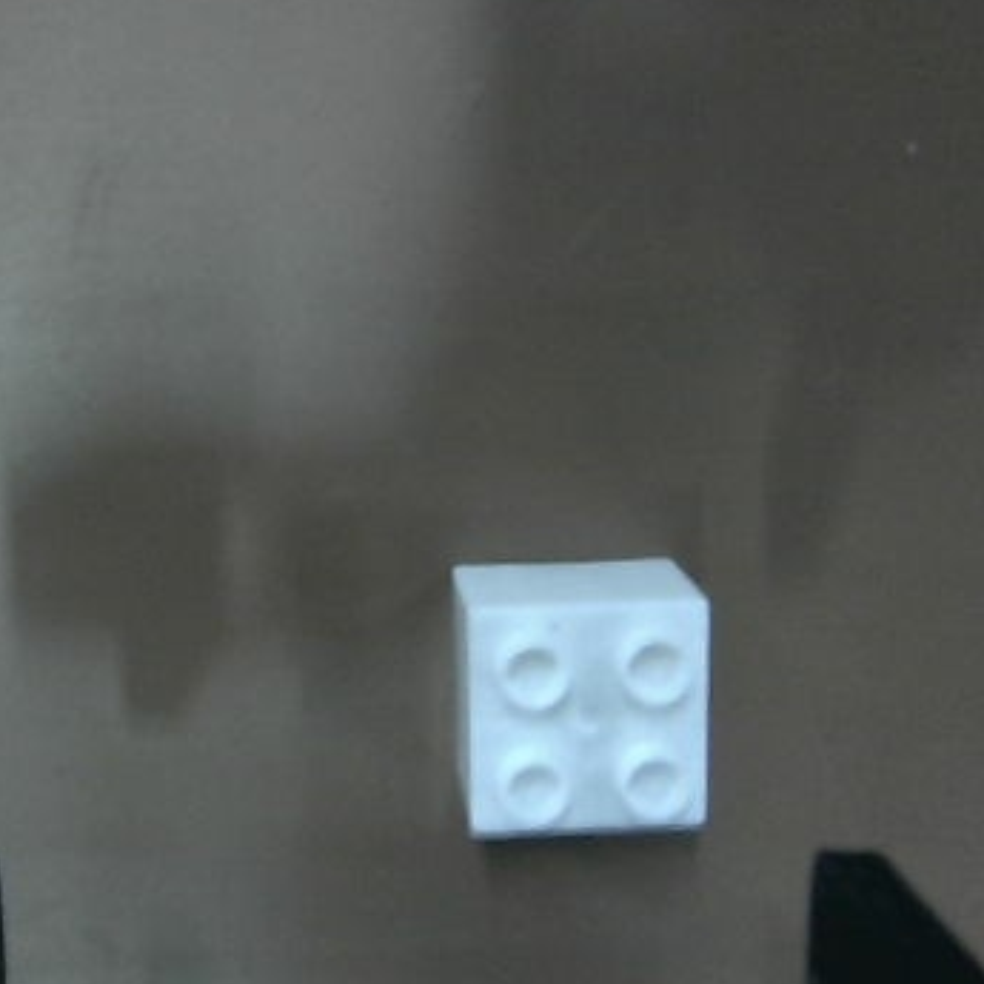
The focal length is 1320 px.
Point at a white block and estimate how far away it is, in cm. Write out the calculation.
Location: (583, 654)
Edges: (580, 565), (589, 830)
Size in the image = √((589 − 580)² + (830 − 565)²) = 265 px
Actual size ≈ 3.5 cm
Depth = focal length × actual size ÷ size in the image = 1320 × 3.5 ÷ 265 = 17.4 cm
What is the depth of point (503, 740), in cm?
17.3
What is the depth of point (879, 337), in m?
0.180
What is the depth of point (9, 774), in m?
0.192
